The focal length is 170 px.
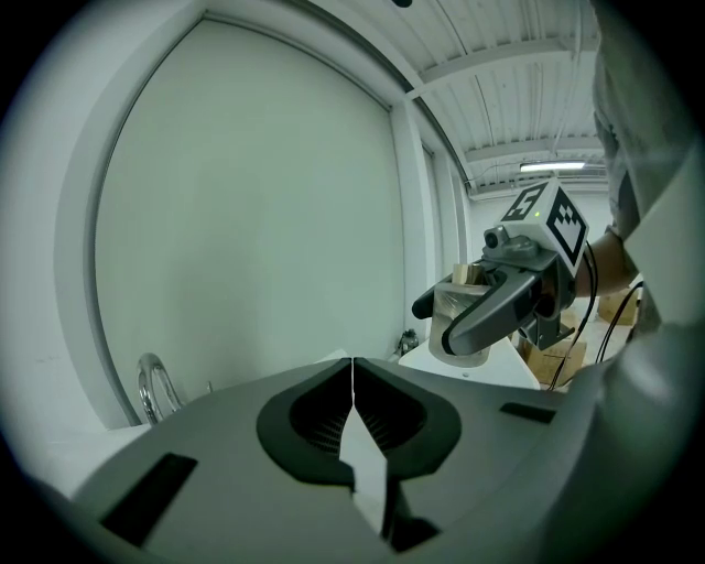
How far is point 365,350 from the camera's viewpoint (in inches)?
35.35

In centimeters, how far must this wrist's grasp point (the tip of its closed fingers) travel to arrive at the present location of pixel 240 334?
50.8

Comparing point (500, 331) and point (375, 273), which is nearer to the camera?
point (500, 331)

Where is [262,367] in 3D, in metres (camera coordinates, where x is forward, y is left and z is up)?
(0.496, 0.311, -0.300)

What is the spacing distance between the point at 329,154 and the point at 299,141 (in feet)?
0.544

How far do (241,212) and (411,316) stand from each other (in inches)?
47.37

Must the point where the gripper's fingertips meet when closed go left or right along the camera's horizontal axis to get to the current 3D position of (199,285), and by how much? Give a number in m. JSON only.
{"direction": "left", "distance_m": 0.434}

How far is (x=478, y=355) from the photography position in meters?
0.124

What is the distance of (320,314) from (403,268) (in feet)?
2.489

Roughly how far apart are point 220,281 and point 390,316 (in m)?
0.949

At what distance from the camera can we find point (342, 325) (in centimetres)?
76.4

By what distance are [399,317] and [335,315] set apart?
0.610 m

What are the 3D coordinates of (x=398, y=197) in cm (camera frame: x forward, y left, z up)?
(111.9, -33.1, 60.8)

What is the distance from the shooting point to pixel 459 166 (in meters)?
2.250

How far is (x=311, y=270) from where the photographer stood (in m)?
0.637

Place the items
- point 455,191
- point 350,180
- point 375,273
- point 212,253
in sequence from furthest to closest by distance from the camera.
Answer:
point 455,191 → point 375,273 → point 350,180 → point 212,253

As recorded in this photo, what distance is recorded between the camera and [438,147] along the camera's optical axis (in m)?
1.603

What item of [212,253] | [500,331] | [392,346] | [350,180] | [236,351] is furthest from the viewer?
[392,346]

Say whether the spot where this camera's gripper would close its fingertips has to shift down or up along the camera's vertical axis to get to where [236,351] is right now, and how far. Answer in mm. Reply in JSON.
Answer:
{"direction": "down", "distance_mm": 171}

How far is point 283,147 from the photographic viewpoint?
0.513m

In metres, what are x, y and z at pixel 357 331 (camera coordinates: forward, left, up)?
(0.843, -0.024, -0.262)

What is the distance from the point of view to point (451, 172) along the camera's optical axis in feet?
7.022

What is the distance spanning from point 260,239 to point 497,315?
587 mm

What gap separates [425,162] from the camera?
1.577 metres

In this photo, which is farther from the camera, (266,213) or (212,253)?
(266,213)

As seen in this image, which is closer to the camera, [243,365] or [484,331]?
[484,331]

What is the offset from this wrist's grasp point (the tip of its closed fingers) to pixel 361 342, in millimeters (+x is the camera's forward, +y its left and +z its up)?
(765, -41, -282)
